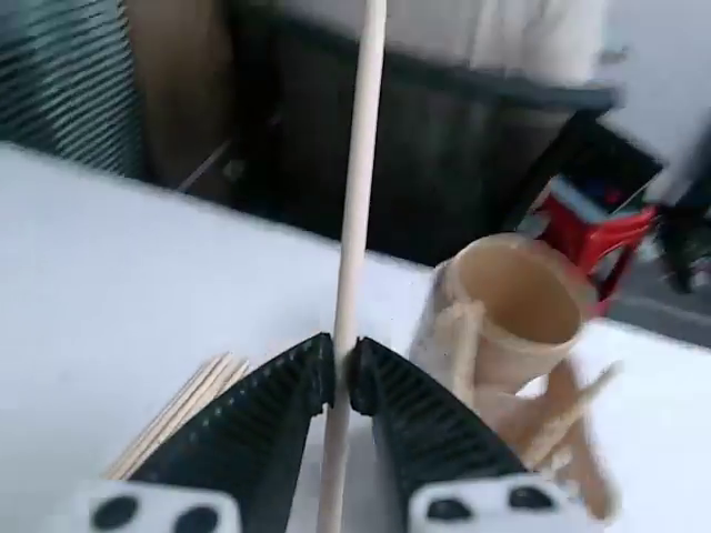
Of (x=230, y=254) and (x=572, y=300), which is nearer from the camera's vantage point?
(x=572, y=300)

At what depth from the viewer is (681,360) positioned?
1.620ft

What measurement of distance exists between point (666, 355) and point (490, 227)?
0.328 m

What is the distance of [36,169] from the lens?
570mm

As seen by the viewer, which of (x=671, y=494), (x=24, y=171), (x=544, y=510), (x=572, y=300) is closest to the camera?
(x=544, y=510)

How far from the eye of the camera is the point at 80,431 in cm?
35.5

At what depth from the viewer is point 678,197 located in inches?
79.36

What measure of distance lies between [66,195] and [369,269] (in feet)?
1.094

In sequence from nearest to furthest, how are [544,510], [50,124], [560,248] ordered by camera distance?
[544,510], [50,124], [560,248]

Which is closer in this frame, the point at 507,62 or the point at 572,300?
the point at 572,300

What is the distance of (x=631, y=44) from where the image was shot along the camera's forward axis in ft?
5.631

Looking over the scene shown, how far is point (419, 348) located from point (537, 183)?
46.9 cm

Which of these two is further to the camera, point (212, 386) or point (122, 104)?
point (122, 104)

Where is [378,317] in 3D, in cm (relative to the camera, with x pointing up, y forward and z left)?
(-5.3, 47.2, -2.7)

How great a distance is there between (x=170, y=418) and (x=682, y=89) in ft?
6.683

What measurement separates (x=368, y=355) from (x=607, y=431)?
0.385 m

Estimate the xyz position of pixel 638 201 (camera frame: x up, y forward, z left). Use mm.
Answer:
(145, 1254, -715)

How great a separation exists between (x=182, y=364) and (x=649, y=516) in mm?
372

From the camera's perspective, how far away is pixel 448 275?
0.261 meters

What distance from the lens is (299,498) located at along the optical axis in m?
0.343

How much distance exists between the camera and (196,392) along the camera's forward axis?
388 millimetres

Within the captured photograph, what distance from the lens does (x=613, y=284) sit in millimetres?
1439

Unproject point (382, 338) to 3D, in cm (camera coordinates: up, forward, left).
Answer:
(-7.1, 45.5, -3.0)
